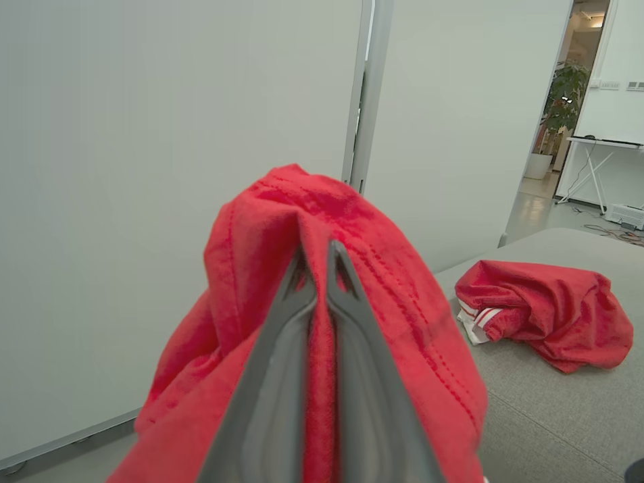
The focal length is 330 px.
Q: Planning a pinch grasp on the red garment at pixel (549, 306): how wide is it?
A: 12.1 centimeters
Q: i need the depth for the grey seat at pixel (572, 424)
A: 36.2 centimeters
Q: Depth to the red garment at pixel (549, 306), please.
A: 41.8 centimeters
